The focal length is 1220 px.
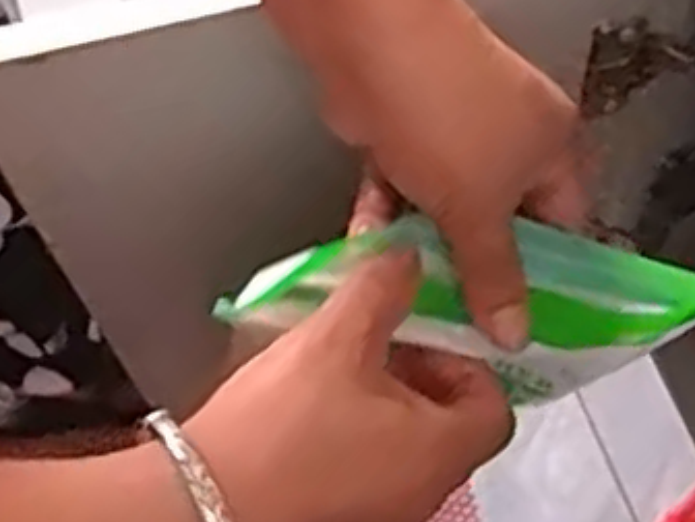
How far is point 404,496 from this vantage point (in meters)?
0.359

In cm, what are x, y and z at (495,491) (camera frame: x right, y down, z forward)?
(12.2, 18.9, 99.8)

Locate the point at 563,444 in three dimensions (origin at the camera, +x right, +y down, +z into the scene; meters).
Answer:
(0.179, 0.151, 1.002)

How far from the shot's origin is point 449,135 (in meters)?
0.345

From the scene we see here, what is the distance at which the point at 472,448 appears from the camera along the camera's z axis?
37.8cm

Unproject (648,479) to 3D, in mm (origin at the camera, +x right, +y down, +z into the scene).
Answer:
(243, 176, 974)

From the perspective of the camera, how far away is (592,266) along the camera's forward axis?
1.274ft

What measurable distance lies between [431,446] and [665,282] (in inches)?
3.67

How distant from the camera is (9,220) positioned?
78.8cm

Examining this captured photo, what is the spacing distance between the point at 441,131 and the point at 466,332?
0.282 feet

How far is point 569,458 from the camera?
99.7cm

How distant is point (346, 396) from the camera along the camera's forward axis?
353mm

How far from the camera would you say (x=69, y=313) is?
3.082 feet

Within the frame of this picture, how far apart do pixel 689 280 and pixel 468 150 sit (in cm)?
9.0

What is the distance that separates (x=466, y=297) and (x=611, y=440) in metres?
0.644

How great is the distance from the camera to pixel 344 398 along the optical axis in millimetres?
352

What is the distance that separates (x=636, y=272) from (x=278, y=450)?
0.422 ft
